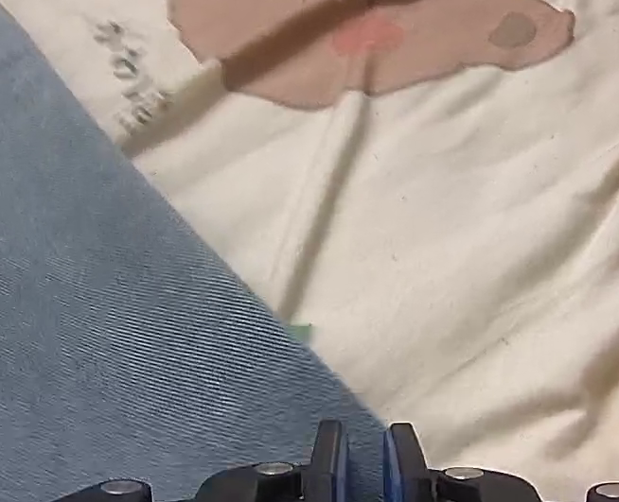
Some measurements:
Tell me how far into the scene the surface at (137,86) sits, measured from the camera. Close to 30.4 centimeters.
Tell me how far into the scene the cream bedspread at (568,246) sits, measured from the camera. Close to 23.5 centimeters.
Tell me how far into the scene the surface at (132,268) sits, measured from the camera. Close to 20.8 centimeters.
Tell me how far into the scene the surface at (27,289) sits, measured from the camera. Close to 21.1 centimeters.
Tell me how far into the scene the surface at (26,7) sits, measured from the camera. Close to 38.2 centimeters.
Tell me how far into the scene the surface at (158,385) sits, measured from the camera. Close to 18.3 centimeters.
